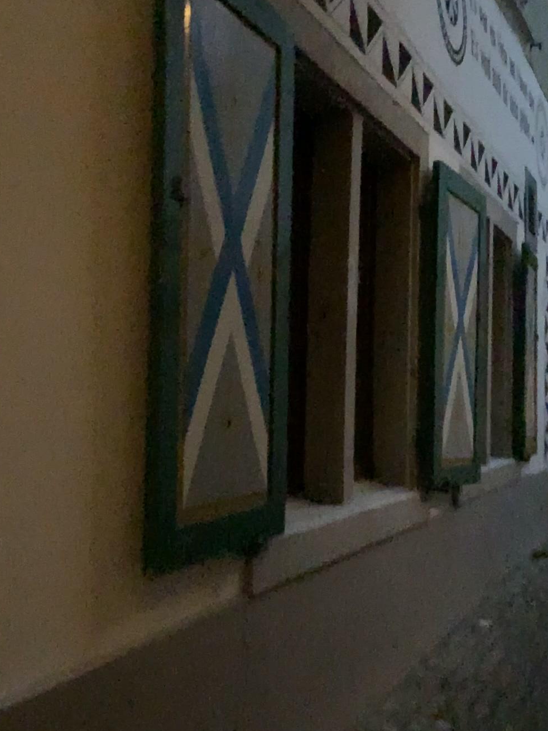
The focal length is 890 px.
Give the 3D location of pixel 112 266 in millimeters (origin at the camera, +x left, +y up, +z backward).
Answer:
(363, 223, -2008)

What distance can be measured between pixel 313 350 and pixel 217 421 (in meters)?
1.22

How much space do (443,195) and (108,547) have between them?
2835 mm

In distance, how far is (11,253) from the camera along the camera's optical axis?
1.71 metres

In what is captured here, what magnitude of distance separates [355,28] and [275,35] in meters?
0.83

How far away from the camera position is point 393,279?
14.1ft

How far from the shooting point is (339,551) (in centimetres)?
322

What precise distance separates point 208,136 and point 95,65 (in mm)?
416

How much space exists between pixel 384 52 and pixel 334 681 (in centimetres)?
250

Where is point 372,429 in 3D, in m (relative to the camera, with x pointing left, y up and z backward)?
(-0.46, -0.30, -4.24)

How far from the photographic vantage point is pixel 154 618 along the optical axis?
2153 millimetres

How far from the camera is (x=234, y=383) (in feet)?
7.90

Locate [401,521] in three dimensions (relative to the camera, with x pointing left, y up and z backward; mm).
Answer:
(-549, -673, -3835)

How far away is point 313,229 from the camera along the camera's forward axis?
3535 millimetres

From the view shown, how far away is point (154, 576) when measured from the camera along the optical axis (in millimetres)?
2155

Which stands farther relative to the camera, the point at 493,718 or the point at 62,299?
the point at 493,718

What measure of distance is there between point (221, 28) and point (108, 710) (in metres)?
1.70

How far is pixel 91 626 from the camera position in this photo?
1.92 meters

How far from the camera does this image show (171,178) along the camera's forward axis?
2088 millimetres
